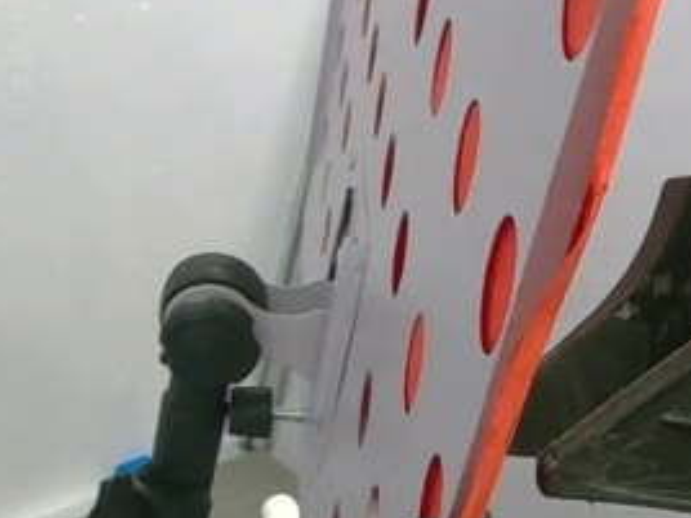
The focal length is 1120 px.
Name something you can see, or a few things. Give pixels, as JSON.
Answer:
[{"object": "pale lilac perforated desk", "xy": [400, 171]}]

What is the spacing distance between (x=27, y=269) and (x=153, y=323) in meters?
0.17

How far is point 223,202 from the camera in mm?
1077

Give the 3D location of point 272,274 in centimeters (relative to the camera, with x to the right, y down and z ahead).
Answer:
(-7.2, 1.9, 117.4)

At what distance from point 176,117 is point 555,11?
867 mm

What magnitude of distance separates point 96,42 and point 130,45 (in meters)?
0.03

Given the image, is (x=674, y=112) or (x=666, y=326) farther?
(x=674, y=112)

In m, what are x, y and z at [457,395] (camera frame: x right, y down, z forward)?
(0.016, 0.019, 0.152)

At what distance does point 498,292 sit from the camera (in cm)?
14.6

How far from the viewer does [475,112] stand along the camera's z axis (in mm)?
175

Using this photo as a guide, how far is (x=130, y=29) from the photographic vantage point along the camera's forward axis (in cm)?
91.7

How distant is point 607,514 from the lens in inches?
39.13

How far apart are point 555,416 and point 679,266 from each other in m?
0.07

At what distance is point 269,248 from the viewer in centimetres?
116.0

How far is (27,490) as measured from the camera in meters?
1.03

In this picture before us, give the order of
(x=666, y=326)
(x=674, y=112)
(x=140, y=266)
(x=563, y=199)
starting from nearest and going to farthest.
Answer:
(x=563, y=199), (x=666, y=326), (x=674, y=112), (x=140, y=266)

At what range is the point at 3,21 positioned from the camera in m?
0.83

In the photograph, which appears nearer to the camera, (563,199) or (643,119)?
(563,199)
